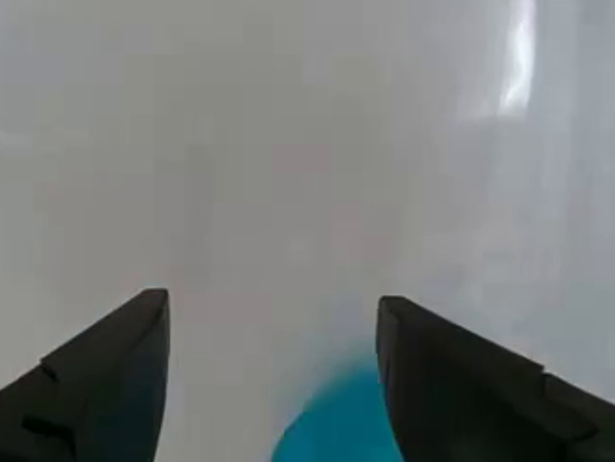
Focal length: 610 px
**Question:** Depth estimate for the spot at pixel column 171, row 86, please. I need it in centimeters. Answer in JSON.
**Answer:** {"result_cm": 28.0}

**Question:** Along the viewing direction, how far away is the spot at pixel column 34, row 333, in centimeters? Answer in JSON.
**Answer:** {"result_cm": 31.4}

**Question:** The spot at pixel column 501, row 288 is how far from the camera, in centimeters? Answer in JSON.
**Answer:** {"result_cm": 28.4}

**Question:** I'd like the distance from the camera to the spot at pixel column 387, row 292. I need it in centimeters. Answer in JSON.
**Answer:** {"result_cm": 29.0}

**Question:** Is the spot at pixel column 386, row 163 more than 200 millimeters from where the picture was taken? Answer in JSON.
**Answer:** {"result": true}

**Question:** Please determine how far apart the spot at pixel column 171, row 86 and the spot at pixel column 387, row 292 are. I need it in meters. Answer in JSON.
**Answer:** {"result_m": 0.140}

